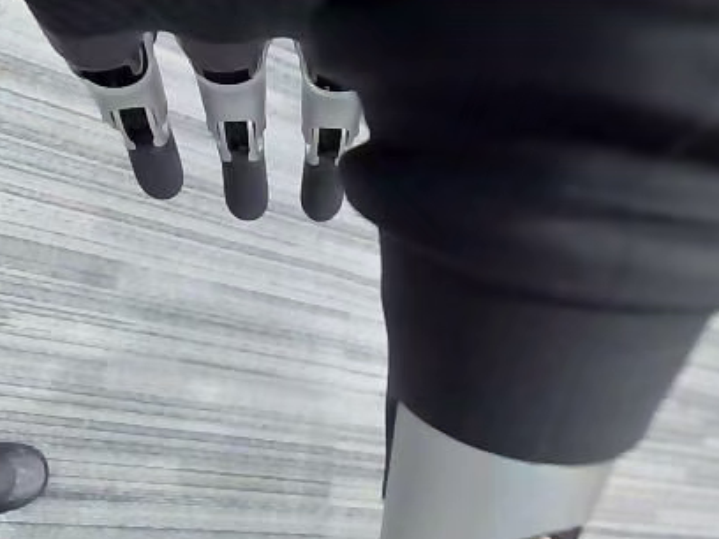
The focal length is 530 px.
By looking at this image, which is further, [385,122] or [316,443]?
[316,443]

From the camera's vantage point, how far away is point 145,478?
1.767ft

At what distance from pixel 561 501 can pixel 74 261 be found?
57.2cm

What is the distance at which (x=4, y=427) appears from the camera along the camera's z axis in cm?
49.2

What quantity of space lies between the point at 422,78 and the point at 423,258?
18 mm

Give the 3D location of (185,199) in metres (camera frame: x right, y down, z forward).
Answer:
(-0.195, -0.078, 0.599)

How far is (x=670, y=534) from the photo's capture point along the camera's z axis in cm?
91.3

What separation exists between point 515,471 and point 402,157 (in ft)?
0.12

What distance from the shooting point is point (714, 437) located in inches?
40.06

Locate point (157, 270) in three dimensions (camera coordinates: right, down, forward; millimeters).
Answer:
(-219, 1, 574)

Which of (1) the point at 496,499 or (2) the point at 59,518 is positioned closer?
(1) the point at 496,499

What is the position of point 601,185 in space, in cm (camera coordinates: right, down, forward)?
(2.2, -0.8, 5.0)

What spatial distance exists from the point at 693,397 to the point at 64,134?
109.3 cm

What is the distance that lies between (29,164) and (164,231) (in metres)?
0.14

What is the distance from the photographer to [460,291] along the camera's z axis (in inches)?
2.14

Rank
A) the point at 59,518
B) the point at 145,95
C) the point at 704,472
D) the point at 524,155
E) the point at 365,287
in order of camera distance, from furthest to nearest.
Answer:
the point at 704,472 > the point at 365,287 > the point at 59,518 > the point at 145,95 > the point at 524,155

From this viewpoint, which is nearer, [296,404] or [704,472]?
[296,404]

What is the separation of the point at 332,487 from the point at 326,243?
294 mm

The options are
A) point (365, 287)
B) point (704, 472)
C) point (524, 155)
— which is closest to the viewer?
point (524, 155)

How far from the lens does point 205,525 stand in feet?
1.83

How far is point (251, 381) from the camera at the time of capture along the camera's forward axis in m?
0.60

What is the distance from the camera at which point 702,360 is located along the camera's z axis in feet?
3.39

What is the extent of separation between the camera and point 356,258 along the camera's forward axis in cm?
68.9
